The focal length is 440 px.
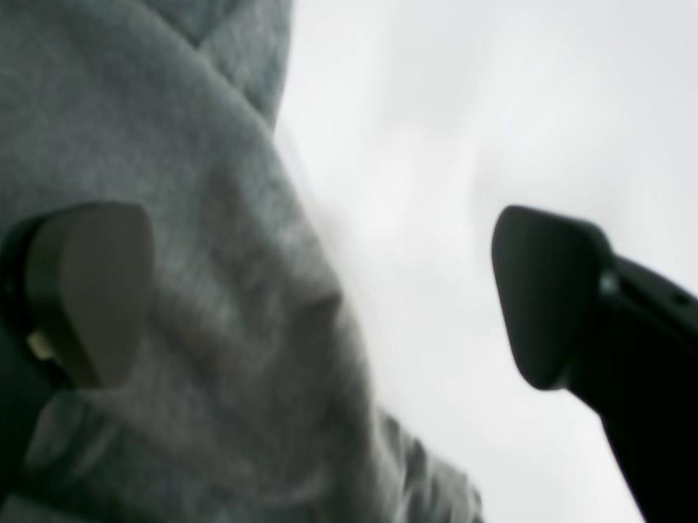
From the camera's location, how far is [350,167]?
0.202 metres

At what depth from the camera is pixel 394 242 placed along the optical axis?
202mm

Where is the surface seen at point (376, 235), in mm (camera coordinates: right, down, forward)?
(12, -12, 200)

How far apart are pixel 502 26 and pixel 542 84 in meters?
0.036

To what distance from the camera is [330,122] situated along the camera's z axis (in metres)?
0.204

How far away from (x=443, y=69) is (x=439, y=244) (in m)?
0.086

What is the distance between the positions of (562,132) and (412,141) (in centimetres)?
8.4

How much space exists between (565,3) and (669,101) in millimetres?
75

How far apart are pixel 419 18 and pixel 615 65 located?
0.109m

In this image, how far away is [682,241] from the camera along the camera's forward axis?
23.6 centimetres

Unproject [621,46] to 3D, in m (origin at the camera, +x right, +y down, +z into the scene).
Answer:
(0.143, -0.113, 0.239)

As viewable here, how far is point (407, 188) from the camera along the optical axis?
205 mm

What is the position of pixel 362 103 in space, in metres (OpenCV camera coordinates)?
(0.006, -0.074, 0.206)

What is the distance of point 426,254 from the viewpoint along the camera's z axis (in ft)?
0.666

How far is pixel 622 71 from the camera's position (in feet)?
0.783

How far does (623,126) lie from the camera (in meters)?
0.238

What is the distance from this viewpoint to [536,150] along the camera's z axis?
23.0cm

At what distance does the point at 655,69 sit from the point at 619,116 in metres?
0.034
